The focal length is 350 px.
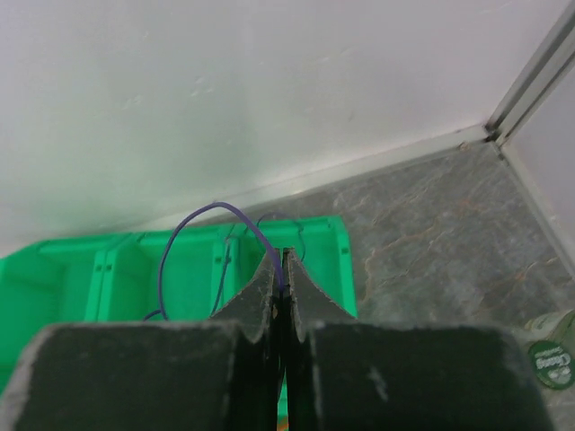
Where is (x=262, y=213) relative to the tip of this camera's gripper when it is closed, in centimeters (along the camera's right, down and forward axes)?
(-2.7, -2.2, 29.5)

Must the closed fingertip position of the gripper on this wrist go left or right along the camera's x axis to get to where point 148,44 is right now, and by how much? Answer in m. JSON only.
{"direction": "left", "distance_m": 0.097}

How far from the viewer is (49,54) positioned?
0.782 ft

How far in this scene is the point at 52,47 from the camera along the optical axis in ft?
0.77

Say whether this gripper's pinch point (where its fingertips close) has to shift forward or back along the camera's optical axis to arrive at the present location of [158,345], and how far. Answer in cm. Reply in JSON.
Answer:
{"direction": "back", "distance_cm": 11.6}

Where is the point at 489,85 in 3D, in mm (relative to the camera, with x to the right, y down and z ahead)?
(238, -152, 406)

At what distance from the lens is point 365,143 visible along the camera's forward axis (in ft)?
1.47

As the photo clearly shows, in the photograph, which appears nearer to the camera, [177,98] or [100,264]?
[177,98]

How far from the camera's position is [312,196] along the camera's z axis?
44.4cm

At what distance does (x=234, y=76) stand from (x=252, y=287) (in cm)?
24.2

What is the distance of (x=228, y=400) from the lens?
34 mm

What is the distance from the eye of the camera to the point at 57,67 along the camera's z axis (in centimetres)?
24.8

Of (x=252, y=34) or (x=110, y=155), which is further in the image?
(x=110, y=155)

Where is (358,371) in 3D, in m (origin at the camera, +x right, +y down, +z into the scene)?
(0.007, 0.014, 0.031)

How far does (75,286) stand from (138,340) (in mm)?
467

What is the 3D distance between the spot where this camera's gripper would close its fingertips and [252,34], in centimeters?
19.7

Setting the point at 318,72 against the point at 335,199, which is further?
the point at 335,199

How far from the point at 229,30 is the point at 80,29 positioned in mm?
99

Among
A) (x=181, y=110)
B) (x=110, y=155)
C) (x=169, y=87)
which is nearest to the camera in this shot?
(x=169, y=87)

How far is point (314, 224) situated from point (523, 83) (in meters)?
0.29

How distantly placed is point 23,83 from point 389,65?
30.5 centimetres

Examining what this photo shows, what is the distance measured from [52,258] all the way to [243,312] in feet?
1.39

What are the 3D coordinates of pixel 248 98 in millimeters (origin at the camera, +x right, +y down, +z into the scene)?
(-35, -109, 324)

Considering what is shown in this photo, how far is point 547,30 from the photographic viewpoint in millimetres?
348

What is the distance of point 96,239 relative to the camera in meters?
0.40

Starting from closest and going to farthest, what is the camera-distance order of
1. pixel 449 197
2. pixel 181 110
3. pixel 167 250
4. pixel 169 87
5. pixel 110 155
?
pixel 169 87
pixel 181 110
pixel 110 155
pixel 167 250
pixel 449 197

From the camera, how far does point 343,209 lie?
0.43m
